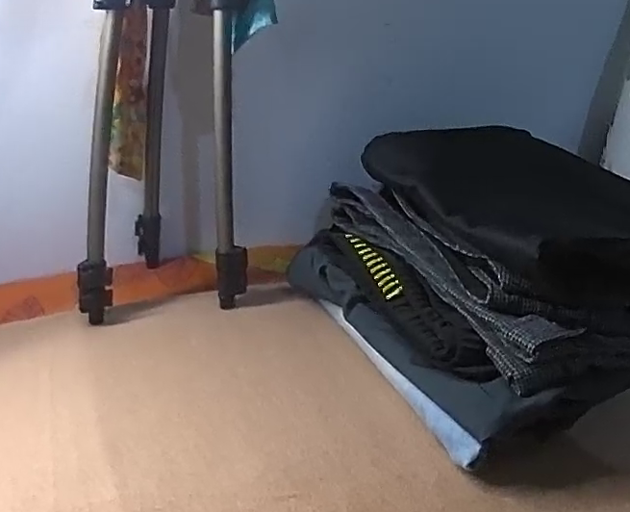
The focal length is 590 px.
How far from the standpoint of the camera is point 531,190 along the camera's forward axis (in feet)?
1.295

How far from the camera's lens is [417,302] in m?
0.393

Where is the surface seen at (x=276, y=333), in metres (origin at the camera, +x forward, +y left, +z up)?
(0.475, 0.031, -0.062)

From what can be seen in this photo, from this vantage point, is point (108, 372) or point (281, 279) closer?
point (108, 372)

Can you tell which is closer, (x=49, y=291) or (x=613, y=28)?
(x=49, y=291)

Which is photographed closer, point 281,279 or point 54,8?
point 54,8

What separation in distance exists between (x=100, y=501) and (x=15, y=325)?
0.694 ft

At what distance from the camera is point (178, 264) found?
0.509 metres

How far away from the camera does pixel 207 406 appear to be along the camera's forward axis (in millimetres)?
377

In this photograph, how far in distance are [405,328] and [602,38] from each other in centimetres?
46.0

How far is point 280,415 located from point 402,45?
0.355 m

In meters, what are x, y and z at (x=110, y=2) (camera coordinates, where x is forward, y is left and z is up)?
(0.379, 0.142, 0.188)

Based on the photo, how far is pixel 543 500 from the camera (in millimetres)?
331

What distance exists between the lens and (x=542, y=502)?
33.0 centimetres

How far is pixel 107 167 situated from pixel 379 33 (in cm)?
26.6

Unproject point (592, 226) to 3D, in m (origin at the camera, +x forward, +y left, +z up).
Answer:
(0.342, -0.171, 0.026)

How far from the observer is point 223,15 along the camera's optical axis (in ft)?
1.339

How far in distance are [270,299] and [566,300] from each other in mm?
269

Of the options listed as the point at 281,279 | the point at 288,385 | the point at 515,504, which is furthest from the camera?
the point at 281,279

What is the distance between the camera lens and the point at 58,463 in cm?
31.0

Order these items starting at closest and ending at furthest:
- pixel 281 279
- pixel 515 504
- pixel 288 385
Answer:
pixel 515 504, pixel 288 385, pixel 281 279

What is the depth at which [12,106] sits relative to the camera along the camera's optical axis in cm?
41.3

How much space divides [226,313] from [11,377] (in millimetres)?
186
